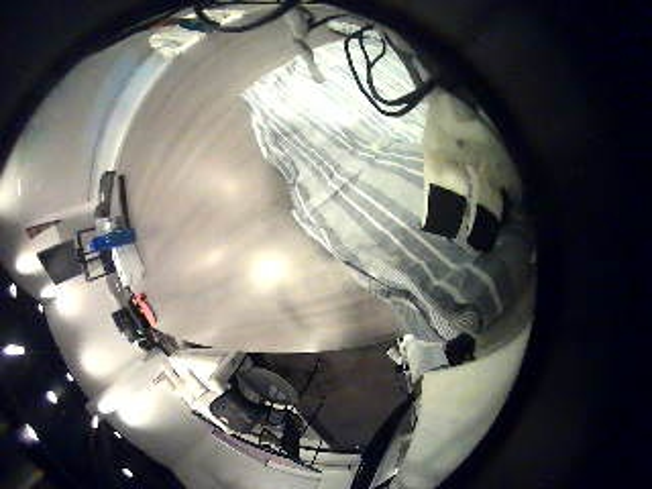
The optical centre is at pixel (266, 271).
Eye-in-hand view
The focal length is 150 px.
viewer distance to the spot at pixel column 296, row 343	32.3 centimeters
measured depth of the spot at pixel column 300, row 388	154.7 centimeters
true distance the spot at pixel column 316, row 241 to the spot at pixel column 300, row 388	200.6 centimeters
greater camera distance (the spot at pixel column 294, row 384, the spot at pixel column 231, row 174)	the spot at pixel column 294, row 384
